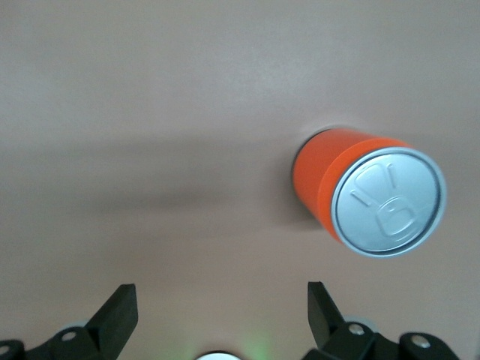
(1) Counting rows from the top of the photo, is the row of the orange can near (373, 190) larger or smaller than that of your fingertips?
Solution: Smaller.
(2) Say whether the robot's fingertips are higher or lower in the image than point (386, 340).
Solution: Higher.
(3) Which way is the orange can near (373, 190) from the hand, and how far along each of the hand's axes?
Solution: Right by 0.196 metres, up by 0.019 metres, forward by 0.239 metres.
